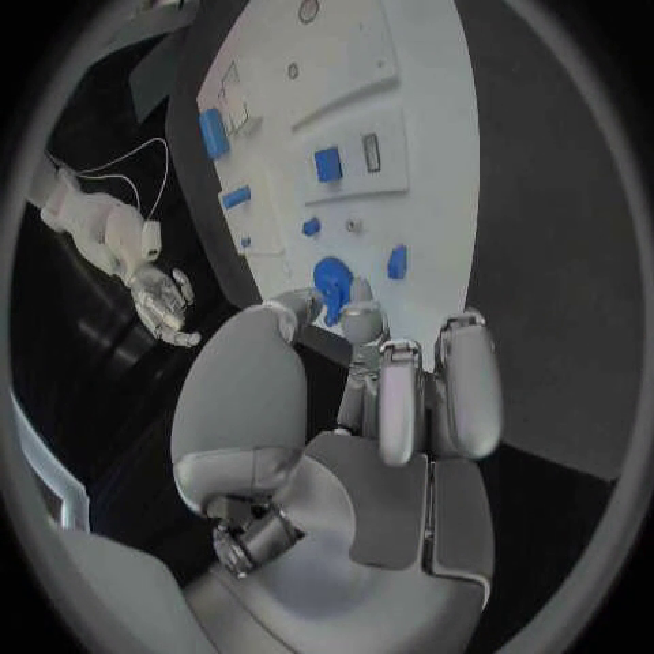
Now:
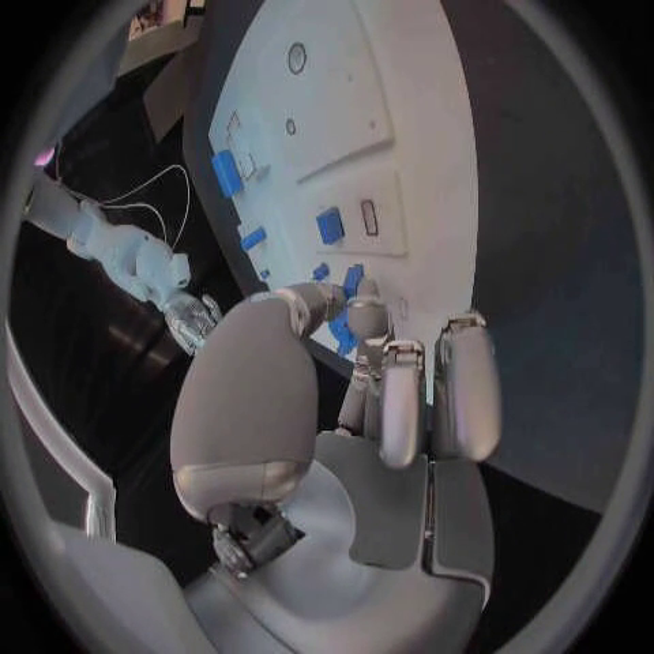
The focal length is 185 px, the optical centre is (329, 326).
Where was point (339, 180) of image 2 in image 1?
[341, 120]
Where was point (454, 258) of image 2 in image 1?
[457, 192]
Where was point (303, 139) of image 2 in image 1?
[304, 82]
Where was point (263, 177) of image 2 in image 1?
[253, 131]
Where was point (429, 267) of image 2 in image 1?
[432, 204]
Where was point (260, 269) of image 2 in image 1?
[240, 236]
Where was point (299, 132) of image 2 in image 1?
[301, 76]
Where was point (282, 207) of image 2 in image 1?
[272, 160]
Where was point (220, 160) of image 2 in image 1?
[207, 118]
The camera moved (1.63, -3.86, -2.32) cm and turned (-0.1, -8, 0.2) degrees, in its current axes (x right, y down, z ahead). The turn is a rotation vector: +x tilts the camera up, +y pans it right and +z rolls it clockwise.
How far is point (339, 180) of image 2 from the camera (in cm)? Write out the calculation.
Match in image 1: (341, 120)
Lens distortion: too large to triangulate
Depth ≈ 13.7 cm
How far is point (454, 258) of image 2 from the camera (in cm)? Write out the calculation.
Match in image 1: (457, 192)
Lens distortion: too large to triangulate
Depth ≈ 11.0 cm
